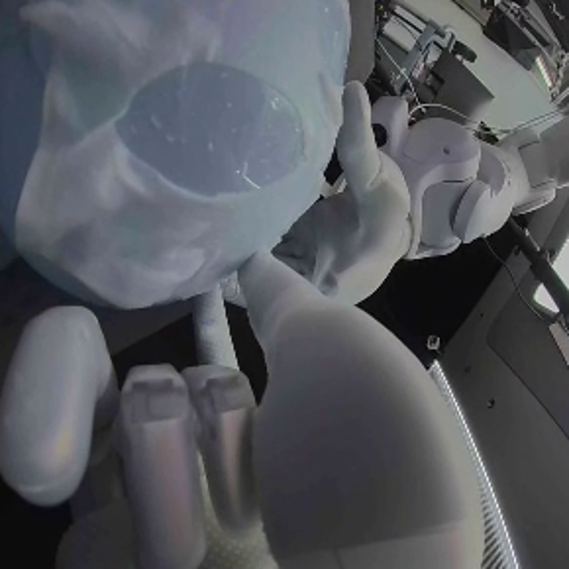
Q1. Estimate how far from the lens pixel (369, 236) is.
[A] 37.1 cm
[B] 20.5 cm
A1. [B] 20.5 cm

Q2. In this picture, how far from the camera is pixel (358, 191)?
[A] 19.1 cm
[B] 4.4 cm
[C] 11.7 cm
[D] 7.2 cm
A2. [A] 19.1 cm

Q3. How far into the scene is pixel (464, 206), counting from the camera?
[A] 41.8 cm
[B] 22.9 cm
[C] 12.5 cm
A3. [B] 22.9 cm

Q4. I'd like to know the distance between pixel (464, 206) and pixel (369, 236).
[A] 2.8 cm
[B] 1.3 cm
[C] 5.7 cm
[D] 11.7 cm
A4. [D] 11.7 cm

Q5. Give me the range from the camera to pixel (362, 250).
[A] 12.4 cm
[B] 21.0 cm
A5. [B] 21.0 cm

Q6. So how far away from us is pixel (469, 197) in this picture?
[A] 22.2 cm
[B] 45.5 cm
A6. [A] 22.2 cm

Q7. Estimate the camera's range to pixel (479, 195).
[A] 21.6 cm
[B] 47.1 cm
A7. [A] 21.6 cm

